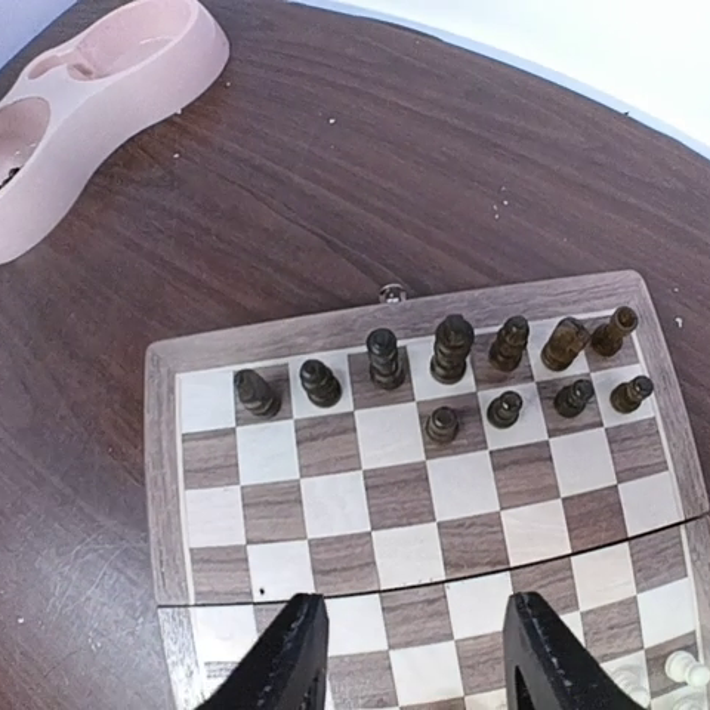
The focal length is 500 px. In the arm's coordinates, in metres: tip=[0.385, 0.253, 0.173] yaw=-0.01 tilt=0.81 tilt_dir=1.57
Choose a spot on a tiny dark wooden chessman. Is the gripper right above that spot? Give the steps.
Tiny dark wooden chessman: at (258, 398)
Spot straight below the gripper: (417, 580)
Offset right in the picture: about -0.070 m
Offset up in the picture: about 0.079 m
Picture right, in the arm's axes = (cos(yaw), sin(yaw)) = (cos(-0.01), sin(-0.01)) = (1.000, -0.010)
Picture up, in the arm's axes = (-sin(yaw), cos(yaw)) = (0.010, 1.000)
Move = offset right * picture right + offset up * picture up = -0.070 * (1.000, -0.010) + 0.079 * (0.010, 1.000) = (-0.069, 0.080) m
Goal = tip + move = (0.385, 0.253) + (-0.069, 0.080) = (0.316, 0.333) m
Length of the move = sqrt((-0.069)^2 + 0.080^2) = 0.106 m
Lined up (within 0.02 m)? 0.106 >= 0.02, so no
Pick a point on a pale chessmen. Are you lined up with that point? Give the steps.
Pale chessmen: at (682, 666)
Spot straight below the gripper: (417, 580)
Offset right in the picture: about 0.130 m
Offset up in the picture: about -0.057 m
Picture right, in the arm's axes = (cos(yaw), sin(yaw)) = (cos(-0.01), sin(-0.01)) = (1.000, -0.010)
Picture up, in the arm's axes = (-sin(yaw), cos(yaw)) = (0.010, 1.000)
Move = offset right * picture right + offset up * picture up = 0.130 * (1.000, -0.010) + (-0.057) * (0.010, 1.000) = (0.129, -0.058) m
Goal = tip + move = (0.385, 0.253) + (0.129, -0.058) = (0.514, 0.195) m
Length of the move = sqrt(0.129^2 + (-0.058)^2) = 0.141 m
Lined up (within 0.02 m)? 0.141 >= 0.02, so no
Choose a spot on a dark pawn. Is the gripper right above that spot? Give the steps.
Dark pawn: at (320, 383)
Spot straight below the gripper: (417, 580)
Offset right in the picture: about -0.041 m
Offset up in the picture: about 0.086 m
Picture right, in the arm's axes = (cos(yaw), sin(yaw)) = (cos(-0.01), sin(-0.01)) = (1.000, -0.010)
Picture up, in the arm's axes = (-sin(yaw), cos(yaw)) = (0.010, 1.000)
Move = offset right * picture right + offset up * picture up = -0.041 * (1.000, -0.010) + 0.086 * (0.010, 1.000) = (-0.040, 0.086) m
Goal = tip + move = (0.385, 0.253) + (-0.040, 0.086) = (0.345, 0.339) m
Length of the move = sqrt((-0.040)^2 + 0.086^2) = 0.095 m
Lined up (within 0.02 m)? 0.095 >= 0.02, so no
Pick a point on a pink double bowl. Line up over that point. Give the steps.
Pink double bowl: at (150, 58)
Spot straight below the gripper: (417, 580)
Offset right in the picture: about -0.203 m
Offset up in the picture: about 0.350 m
Picture right, in the arm's axes = (cos(yaw), sin(yaw)) = (cos(-0.01), sin(-0.01)) = (1.000, -0.010)
Picture up, in the arm's axes = (-sin(yaw), cos(yaw)) = (0.010, 1.000)
Move = offset right * picture right + offset up * picture up = -0.203 * (1.000, -0.010) + 0.350 * (0.010, 1.000) = (-0.200, 0.352) m
Goal = tip + move = (0.385, 0.253) + (-0.200, 0.352) = (0.185, 0.605) m
Length of the move = sqrt((-0.200)^2 + 0.352^2) = 0.405 m
Lined up to begin with (within 0.02 m)? 0.405 >= 0.02, so no
